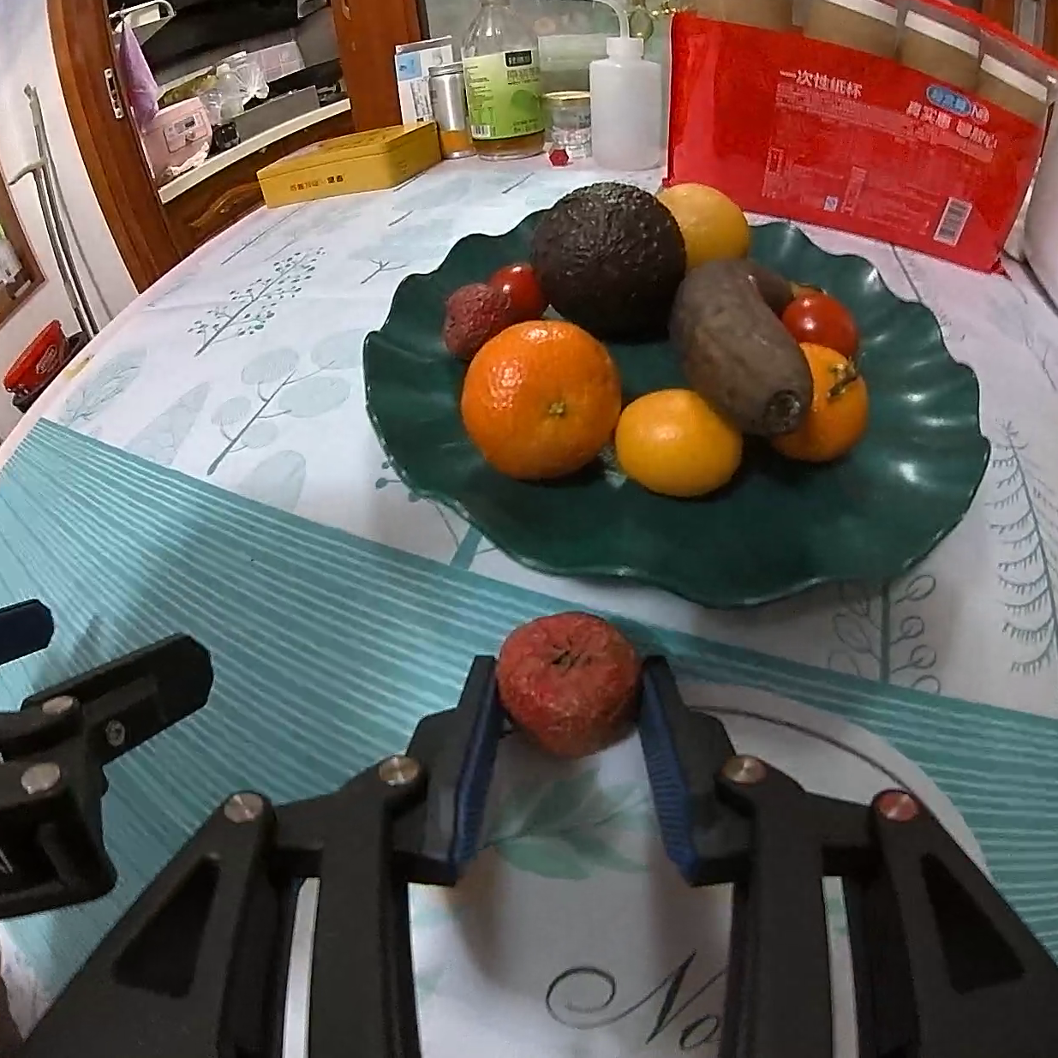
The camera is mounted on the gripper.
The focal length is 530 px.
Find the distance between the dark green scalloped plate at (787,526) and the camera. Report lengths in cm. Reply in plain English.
The dark green scalloped plate at (787,526) is at a depth of 14.4 cm.
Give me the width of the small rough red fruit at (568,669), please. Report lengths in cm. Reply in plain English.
The physical width of the small rough red fruit at (568,669) comes out to 3.1 cm.
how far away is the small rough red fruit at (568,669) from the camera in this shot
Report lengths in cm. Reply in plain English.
Measured from the camera, the small rough red fruit at (568,669) is 10.5 cm away.
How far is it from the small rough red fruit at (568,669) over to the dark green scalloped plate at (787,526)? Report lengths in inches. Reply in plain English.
A straight line from the small rough red fruit at (568,669) to the dark green scalloped plate at (787,526) would be 3.2 in long.
